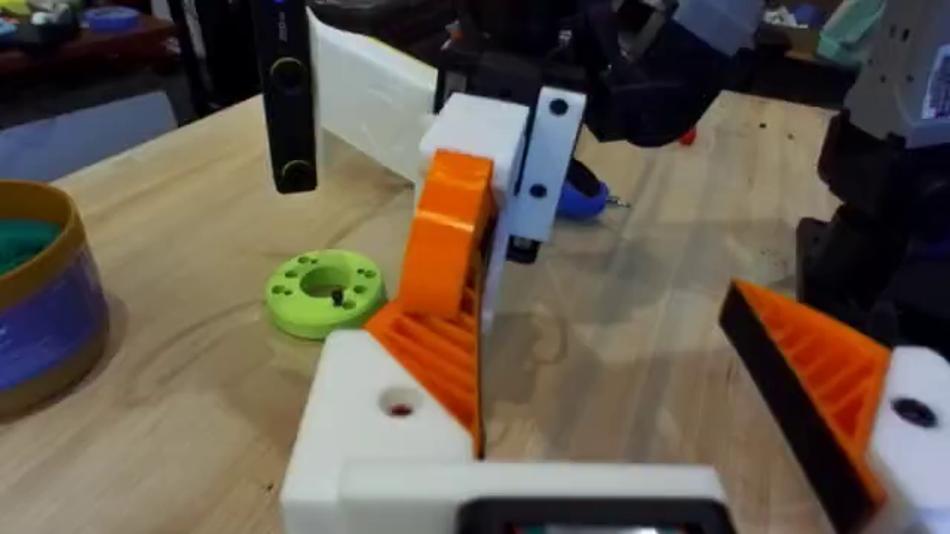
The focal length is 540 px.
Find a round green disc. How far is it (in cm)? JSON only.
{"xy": [324, 287], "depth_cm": 43.2}
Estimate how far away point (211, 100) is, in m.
2.561
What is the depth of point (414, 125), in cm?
26.2
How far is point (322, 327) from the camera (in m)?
0.382
